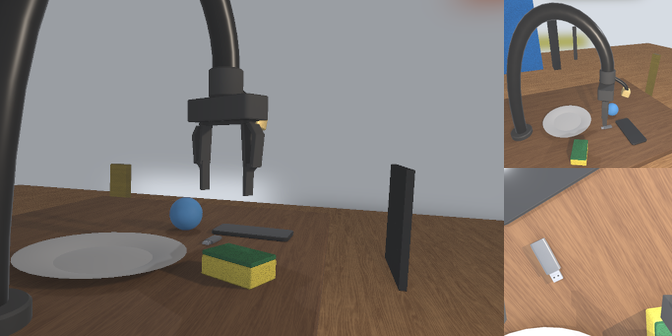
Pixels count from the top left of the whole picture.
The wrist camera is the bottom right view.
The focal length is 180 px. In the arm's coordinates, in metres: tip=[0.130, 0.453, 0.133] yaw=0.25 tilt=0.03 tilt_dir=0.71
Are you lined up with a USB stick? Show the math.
USB stick: at (547, 259)
Going straight down, the gripper lands at: (580, 263)
Error right in the image ≈ -0.038 m
Error up in the image ≈ 0.008 m
Image right, in the arm's axes = (cos(yaw), sin(yaw)) = (cos(0.25), sin(0.25)) = (0.969, 0.247)
Image up, in the arm's axes = (-sin(yaw), cos(yaw)) = (-0.247, 0.969)
Move = error right * image right + error up * image up = -0.038 * (0.969, 0.247) + 0.008 * (-0.247, 0.969) = (-0.039, -0.002) m
New position = tip + move = (0.130, 0.453) + (-0.039, -0.002) = (0.091, 0.451) m
Length of the move = sqrt((-0.039)^2 + (-0.002)^2) = 0.039 m
Lined up (within 0.02 m)? 0.039 >= 0.02, so no
